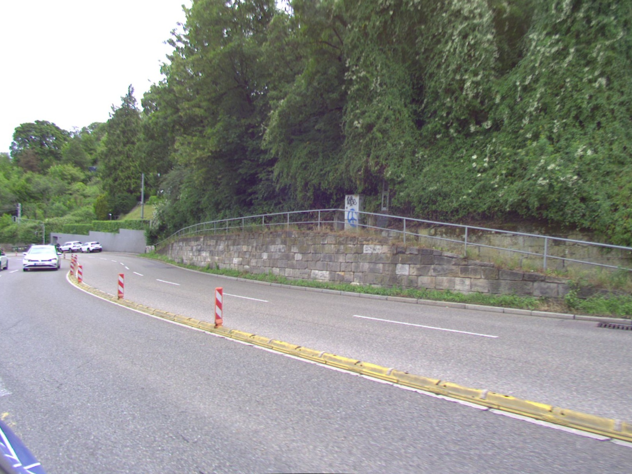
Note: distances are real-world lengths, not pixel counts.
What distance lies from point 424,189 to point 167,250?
26.9 m

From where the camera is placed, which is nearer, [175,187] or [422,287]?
[422,287]

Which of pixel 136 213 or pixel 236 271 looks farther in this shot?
pixel 136 213

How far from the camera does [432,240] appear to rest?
13063 mm

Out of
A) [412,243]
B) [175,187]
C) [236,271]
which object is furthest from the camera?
[175,187]

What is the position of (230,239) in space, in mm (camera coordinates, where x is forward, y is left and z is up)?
(20233, 4416, -135)

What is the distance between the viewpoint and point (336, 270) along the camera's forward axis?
14.0m

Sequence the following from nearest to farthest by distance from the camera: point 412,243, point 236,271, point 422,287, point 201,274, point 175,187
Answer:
point 422,287 < point 412,243 < point 236,271 < point 201,274 < point 175,187

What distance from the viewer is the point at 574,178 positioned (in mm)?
10031

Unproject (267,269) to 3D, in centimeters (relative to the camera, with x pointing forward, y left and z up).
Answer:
(1711, 211, -139)

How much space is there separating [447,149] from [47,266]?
24957 millimetres

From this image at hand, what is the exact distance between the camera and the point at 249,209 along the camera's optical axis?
910 inches

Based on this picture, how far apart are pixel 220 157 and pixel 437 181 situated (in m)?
13.5

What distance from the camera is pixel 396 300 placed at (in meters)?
11.5

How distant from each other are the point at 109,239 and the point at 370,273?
57.1m

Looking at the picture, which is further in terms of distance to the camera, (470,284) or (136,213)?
(136,213)

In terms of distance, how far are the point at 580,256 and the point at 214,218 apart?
21.8m

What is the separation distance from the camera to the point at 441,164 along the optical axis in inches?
527

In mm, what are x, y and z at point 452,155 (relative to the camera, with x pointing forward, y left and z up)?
(13515, -4683, 2723)

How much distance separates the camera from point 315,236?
48.7 ft

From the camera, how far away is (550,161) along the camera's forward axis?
33.4ft

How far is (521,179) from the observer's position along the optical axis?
445 inches

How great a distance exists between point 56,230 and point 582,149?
267 feet
